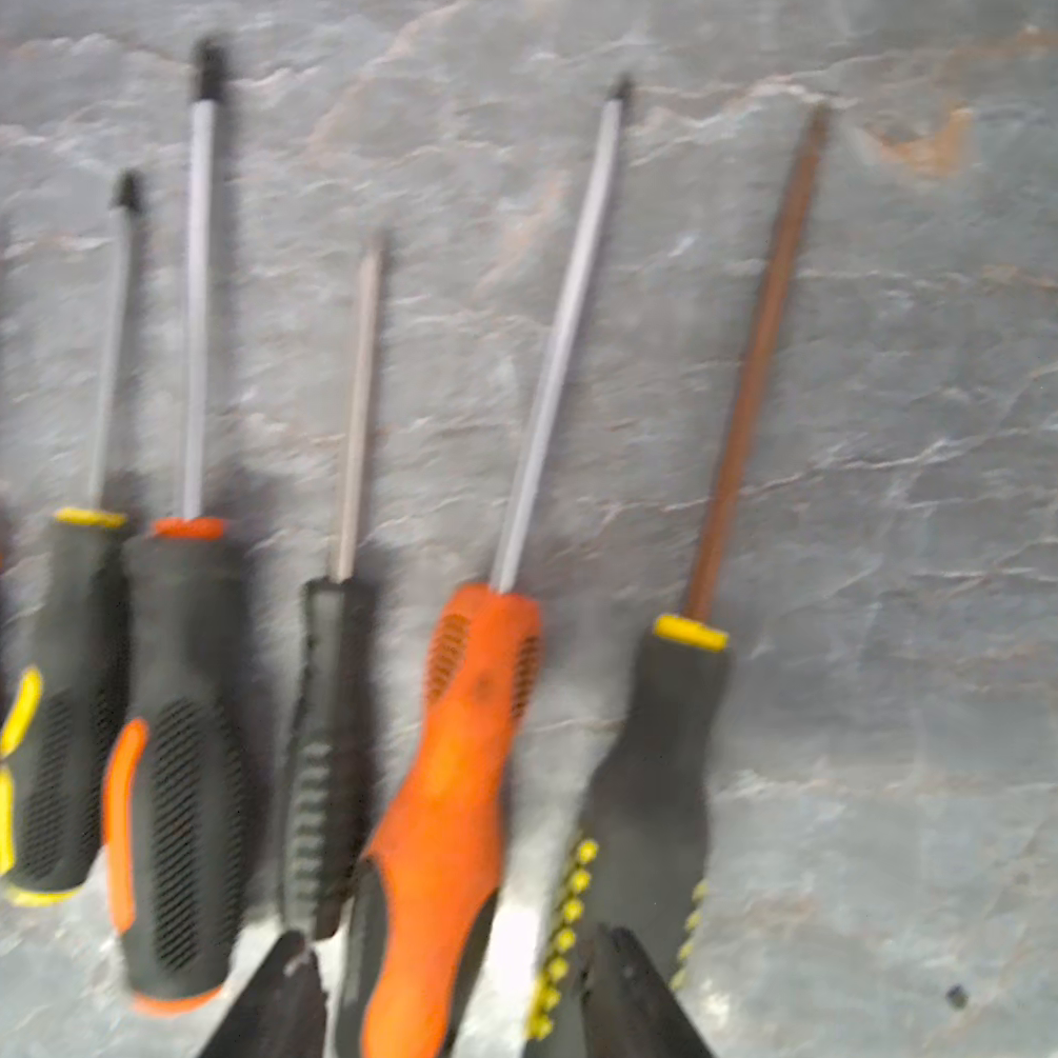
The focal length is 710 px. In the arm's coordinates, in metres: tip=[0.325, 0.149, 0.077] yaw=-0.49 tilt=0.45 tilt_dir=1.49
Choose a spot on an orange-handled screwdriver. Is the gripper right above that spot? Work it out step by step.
Orange-handled screwdriver: at (450, 751)
Where the gripper would land: (492, 837)
Error right in the picture ~ -0.008 m
Error up in the picture ~ 0.016 m
Picture right, in the arm's axes = (cos(yaw), sin(yaw)) = (cos(-0.49), sin(-0.49)) = (0.882, -0.471)
Picture up, in the arm's axes = (-sin(yaw), cos(yaw)) = (0.471, 0.882)
Move = error right * picture right + error up * picture up = -0.008 * (0.882, -0.471) + 0.016 * (0.471, 0.882) = (0.000, 0.018) m
Target = tip + move = (0.325, 0.149) + (0.000, 0.018) = (0.325, 0.167) m
Length of the move = sqrt(0.000**2 + 0.018**2) = 0.018 m
Lined up (within 0.02 m)? 0.018 < 0.02, so yes
